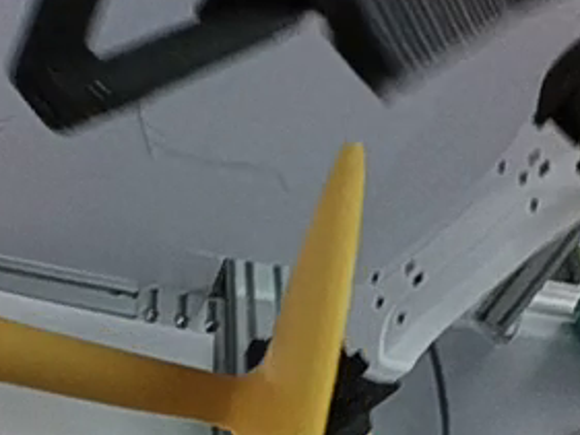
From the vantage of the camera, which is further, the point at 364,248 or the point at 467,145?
the point at 364,248

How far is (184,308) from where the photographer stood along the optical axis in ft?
2.195

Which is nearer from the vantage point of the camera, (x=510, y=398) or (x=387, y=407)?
(x=387, y=407)

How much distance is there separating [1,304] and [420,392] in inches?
15.63

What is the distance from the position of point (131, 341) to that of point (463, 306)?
1.004 feet

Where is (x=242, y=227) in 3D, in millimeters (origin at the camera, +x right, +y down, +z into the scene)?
(-44, 9, 645)

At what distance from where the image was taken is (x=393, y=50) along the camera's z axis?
0.245 ft

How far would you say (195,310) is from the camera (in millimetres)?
671

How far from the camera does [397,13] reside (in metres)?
0.074

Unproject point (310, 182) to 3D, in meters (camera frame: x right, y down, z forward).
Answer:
(0.018, -0.031, 0.618)

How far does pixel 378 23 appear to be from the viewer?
0.238 feet

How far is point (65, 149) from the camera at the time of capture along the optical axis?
0.563 meters

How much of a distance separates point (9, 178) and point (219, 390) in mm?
535

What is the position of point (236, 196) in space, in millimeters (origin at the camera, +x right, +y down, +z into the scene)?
(-47, -18, 618)

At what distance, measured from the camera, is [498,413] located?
66.6cm

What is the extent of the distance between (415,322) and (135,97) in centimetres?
33.6

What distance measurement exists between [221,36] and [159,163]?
0.452 m

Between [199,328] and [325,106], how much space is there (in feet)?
0.803

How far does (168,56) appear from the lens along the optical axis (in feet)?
0.427

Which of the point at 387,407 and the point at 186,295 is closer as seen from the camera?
the point at 387,407

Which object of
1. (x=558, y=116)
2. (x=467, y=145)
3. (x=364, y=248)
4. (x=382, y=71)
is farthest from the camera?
(x=364, y=248)

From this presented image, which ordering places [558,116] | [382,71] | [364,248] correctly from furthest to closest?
1. [364,248]
2. [558,116]
3. [382,71]

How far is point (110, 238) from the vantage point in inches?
24.95
